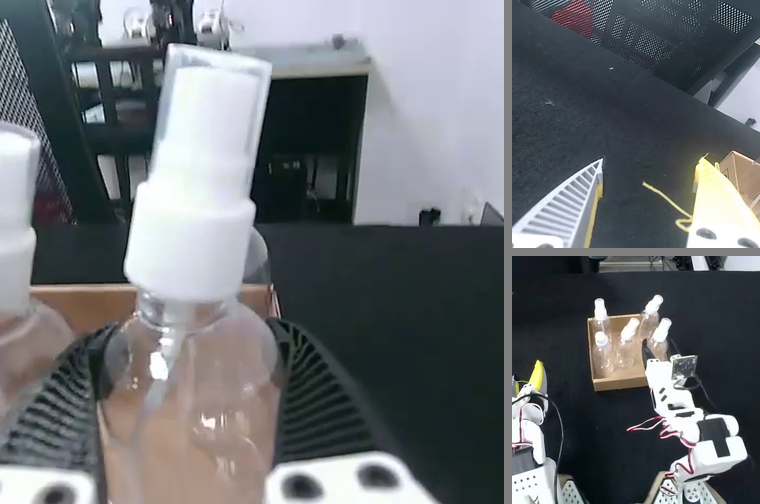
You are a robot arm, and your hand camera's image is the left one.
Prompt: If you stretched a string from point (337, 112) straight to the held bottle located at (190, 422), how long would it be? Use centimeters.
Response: About 179.4 cm, straight-line.

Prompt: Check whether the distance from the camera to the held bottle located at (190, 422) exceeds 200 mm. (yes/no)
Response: no

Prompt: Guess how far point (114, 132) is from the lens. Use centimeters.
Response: I'd estimate 134.3 cm.

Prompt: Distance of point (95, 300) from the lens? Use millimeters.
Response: Estimated at 234 mm.

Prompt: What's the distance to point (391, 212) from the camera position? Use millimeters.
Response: The depth is 1915 mm.

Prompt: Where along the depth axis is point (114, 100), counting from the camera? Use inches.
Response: About 51.8 in.

